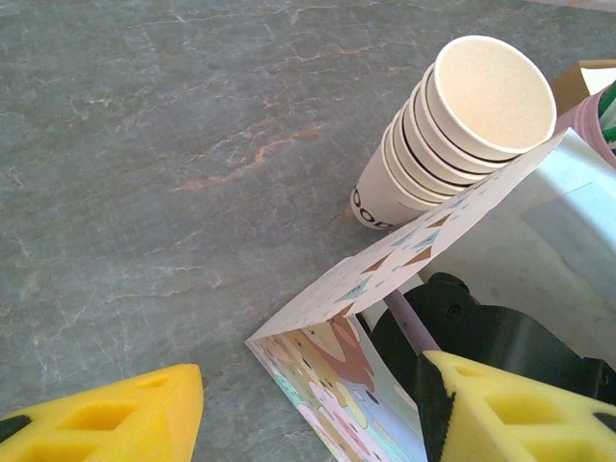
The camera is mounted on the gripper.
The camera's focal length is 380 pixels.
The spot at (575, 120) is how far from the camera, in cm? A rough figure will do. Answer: Around 34 cm.
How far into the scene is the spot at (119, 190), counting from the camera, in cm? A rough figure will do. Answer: 36 cm or so.
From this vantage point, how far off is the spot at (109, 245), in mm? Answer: Close to 343 mm.
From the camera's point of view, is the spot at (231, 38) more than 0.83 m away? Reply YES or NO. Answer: NO
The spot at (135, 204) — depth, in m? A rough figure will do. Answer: Somewhere near 0.36 m.
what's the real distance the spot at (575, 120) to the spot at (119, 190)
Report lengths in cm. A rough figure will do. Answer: Straight line: 42 cm.
